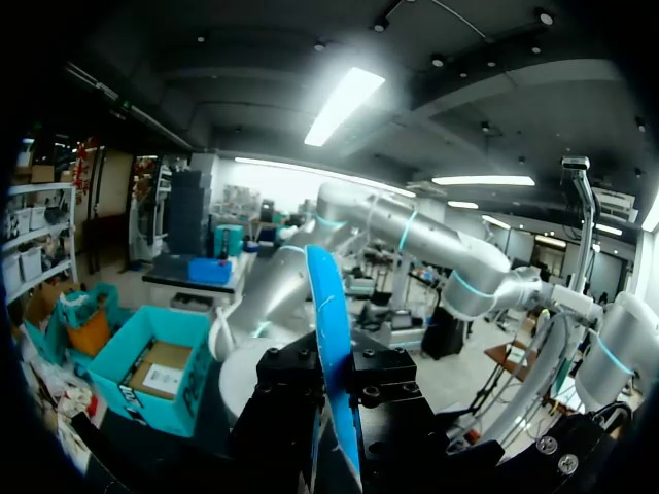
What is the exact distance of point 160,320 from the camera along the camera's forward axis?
0.568 meters

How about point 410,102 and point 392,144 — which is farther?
point 392,144

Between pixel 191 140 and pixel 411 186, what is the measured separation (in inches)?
243.37

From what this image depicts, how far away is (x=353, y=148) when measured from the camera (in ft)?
15.039

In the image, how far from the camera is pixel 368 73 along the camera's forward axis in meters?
1.207

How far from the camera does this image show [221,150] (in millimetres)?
4703

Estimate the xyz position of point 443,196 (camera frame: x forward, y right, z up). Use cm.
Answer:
(609.0, 325.1, 184.8)

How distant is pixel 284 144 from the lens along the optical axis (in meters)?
5.195

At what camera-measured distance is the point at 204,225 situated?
155.0cm

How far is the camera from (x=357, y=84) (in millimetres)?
1397

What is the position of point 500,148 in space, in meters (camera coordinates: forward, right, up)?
(2.963, 3.125, 2.060)

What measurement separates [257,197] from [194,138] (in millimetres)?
2569

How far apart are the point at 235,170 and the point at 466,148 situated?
5.717m

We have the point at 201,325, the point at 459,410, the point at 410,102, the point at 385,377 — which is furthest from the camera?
the point at 410,102

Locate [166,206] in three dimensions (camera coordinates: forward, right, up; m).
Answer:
(3.044, -3.236, 0.913)

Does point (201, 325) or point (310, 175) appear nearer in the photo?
point (201, 325)

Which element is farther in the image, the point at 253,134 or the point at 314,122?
the point at 253,134

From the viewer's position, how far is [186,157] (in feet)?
14.185

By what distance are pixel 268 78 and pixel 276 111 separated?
1.865 meters

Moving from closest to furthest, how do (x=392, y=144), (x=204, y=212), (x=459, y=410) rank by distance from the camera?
(x=459, y=410), (x=204, y=212), (x=392, y=144)

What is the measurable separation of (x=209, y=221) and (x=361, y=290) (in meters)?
2.486

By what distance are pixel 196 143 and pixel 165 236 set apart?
2.528 m

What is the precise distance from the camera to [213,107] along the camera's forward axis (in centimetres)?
316.6
